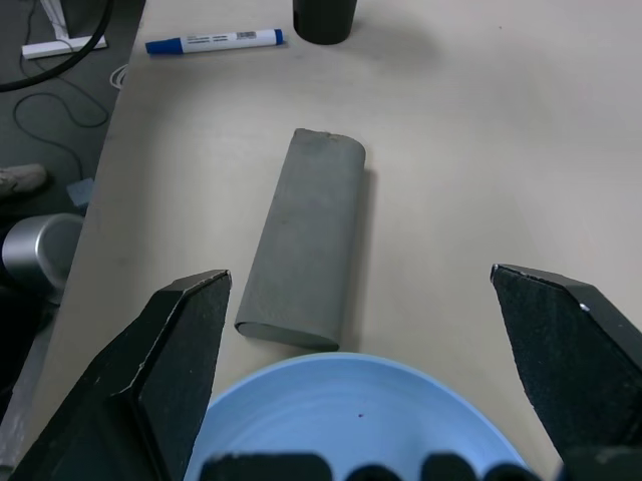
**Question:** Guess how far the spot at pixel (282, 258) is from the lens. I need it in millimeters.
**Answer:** 230

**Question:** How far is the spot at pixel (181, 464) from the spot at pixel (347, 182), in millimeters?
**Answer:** 217

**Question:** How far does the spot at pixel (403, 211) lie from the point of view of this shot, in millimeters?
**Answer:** 279

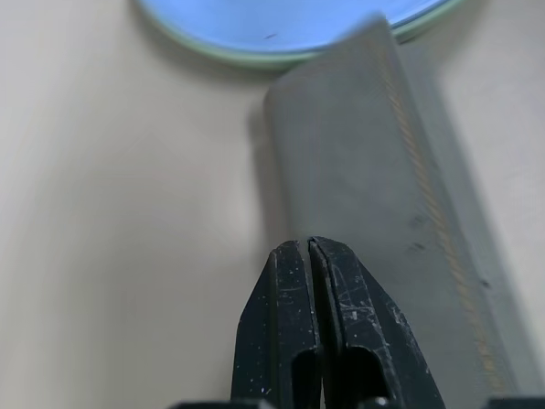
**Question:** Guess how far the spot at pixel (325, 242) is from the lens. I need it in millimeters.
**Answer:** 91

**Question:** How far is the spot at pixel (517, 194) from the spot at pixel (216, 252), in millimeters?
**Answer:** 106

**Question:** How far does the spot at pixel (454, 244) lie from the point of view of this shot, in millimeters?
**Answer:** 93

